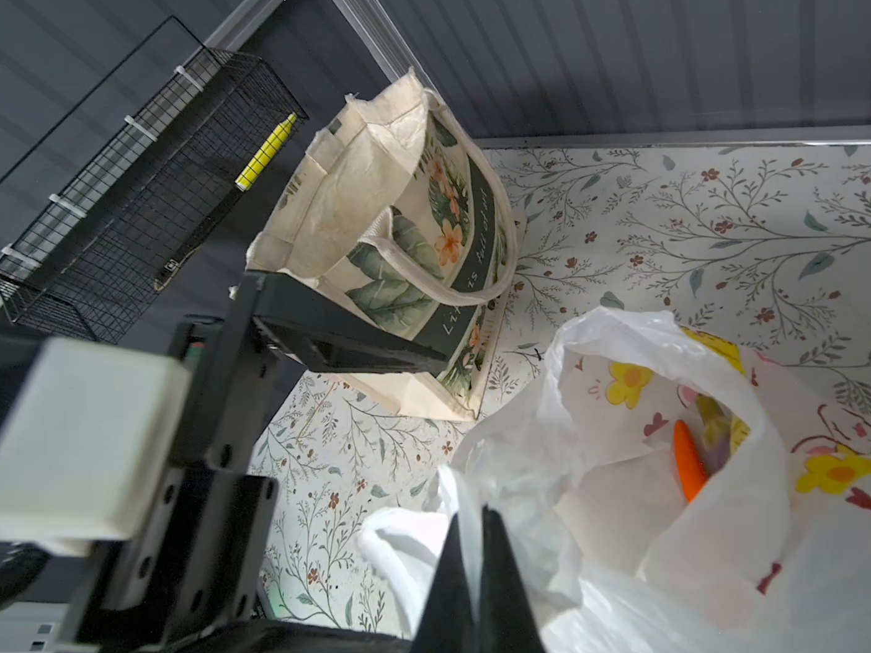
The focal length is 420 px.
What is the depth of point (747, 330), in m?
0.37
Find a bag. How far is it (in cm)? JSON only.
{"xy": [391, 227], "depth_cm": 33.0}
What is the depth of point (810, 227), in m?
0.39
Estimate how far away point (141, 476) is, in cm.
8.2
